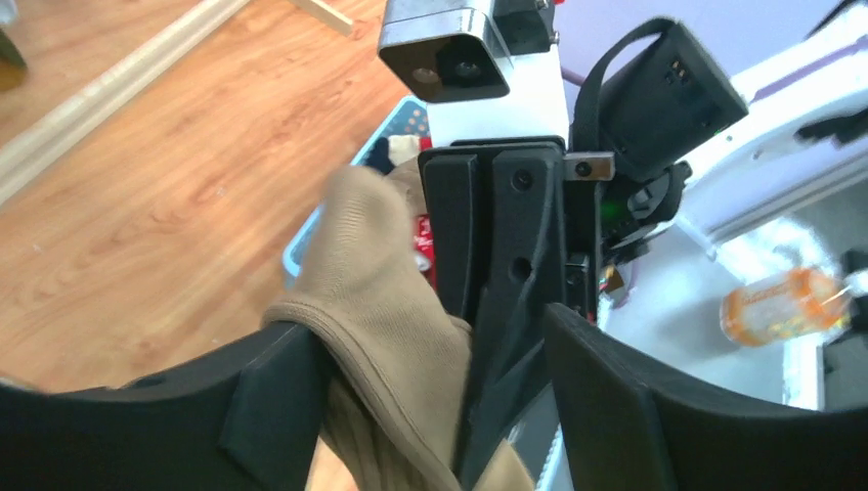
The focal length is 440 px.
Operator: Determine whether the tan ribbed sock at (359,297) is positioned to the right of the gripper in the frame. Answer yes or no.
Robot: No
